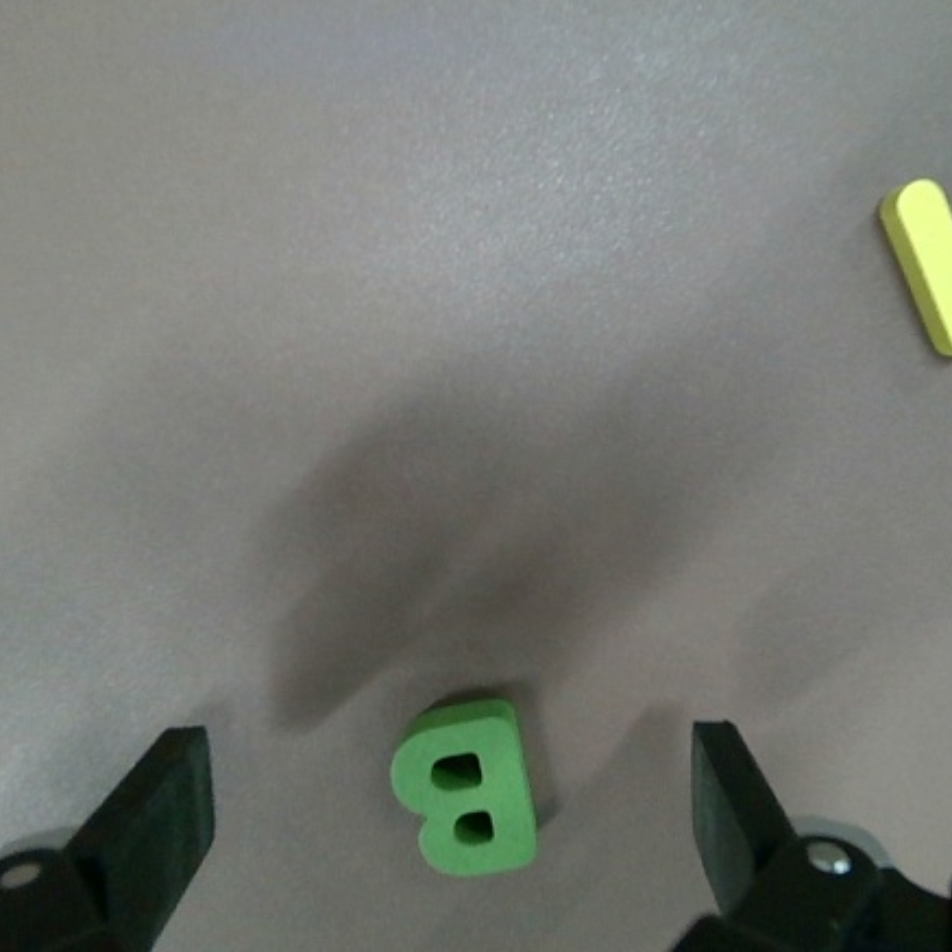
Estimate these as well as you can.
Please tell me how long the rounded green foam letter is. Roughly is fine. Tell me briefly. 3 centimetres end to end.
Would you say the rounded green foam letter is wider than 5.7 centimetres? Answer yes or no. No
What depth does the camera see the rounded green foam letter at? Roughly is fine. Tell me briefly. Looks like 17 centimetres.
